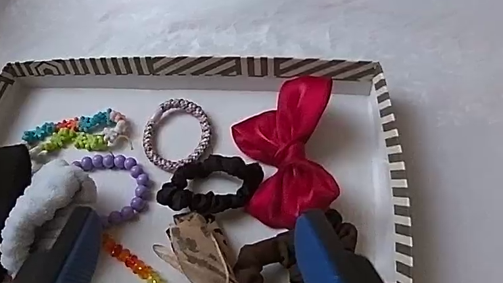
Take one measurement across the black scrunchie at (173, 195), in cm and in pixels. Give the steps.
Physical span ~ 5.8 cm
Opposite edges: (170, 180), (256, 189)
Span in the image = sqrt((256 - 170)**2 + (189 - 180)**2) = 86 px
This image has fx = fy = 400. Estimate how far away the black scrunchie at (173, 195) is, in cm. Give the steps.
Depth = focal length * physical span / span in the image = 400 * 5.8 / 86 = 27.0 cm
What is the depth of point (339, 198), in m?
0.254
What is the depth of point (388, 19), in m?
0.337
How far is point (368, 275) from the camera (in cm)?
8.3
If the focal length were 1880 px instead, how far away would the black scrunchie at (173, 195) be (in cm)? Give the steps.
Depth = focal length * physical span / span in the image = 1880 * 5.8 / 86 = 126.8 cm
